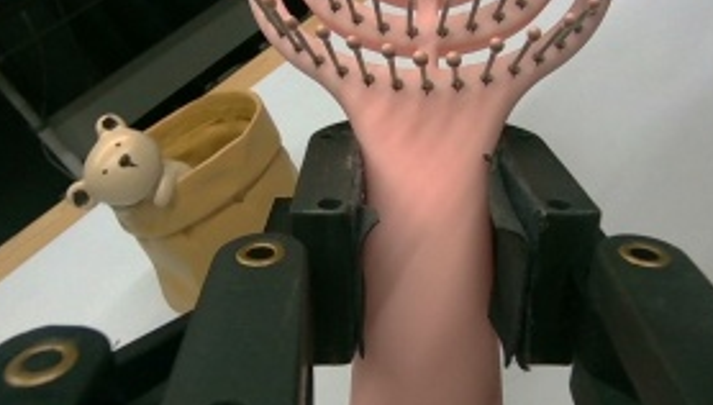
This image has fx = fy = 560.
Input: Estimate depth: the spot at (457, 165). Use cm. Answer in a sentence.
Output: The spot at (457, 165) sits 9.5 cm from the camera.
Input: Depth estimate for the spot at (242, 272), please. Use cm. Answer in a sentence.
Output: From the lens, the spot at (242, 272) is about 7.3 cm away.
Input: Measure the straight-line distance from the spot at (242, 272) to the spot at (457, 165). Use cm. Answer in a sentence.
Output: The distance separating the spot at (242, 272) and the spot at (457, 165) is roughly 4.2 cm.
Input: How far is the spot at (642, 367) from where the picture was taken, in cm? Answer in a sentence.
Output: In this image, the depth of the spot at (642, 367) is roughly 5.9 cm.
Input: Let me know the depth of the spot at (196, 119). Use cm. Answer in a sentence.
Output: The spot at (196, 119) is at a depth of 26.5 cm.
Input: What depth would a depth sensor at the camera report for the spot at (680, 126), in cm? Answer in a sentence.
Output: From the lens, the spot at (680, 126) is about 23.8 cm away.
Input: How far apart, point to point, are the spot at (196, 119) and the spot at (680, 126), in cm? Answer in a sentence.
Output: distance from the spot at (196, 119) to the spot at (680, 126) is roughly 22.1 cm
